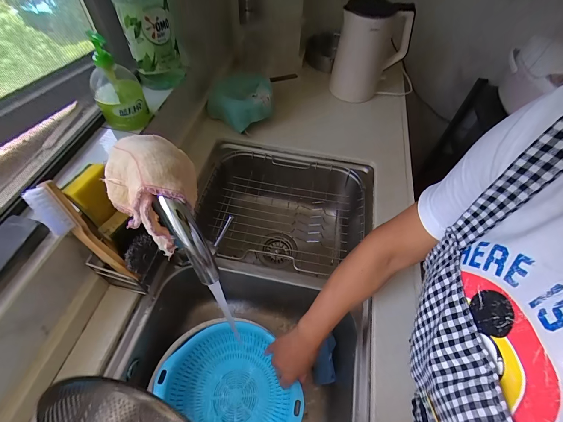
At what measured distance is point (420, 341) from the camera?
29.8 centimetres

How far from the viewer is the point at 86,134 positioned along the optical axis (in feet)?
1.692

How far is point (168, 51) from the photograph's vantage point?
0.548 meters

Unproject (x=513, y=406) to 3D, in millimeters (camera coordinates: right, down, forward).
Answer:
(162, 136, 197)

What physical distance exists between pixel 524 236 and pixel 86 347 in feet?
2.032

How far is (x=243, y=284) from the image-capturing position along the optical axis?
63.1 cm

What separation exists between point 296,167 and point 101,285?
51.2 cm

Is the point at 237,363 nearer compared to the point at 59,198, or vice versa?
the point at 59,198

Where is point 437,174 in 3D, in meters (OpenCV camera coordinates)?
(0.742, -0.172, 1.336)

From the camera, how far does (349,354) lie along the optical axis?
617mm

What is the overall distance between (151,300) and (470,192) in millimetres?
536

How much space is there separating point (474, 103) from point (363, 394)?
1.220 m

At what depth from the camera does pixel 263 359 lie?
24.15 inches

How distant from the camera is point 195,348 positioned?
22.74 inches

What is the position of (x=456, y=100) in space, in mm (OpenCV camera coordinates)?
(754, -475, 1208)

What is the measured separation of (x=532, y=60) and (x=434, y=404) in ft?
3.315

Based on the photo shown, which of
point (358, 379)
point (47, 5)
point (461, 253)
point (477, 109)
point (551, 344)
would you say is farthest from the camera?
point (477, 109)

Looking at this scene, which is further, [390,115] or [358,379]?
[390,115]

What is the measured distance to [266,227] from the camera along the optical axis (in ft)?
2.337

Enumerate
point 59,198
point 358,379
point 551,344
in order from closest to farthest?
point 551,344
point 59,198
point 358,379

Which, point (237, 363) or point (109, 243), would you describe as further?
point (237, 363)

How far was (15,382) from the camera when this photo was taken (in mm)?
384

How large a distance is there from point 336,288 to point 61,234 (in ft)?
1.364
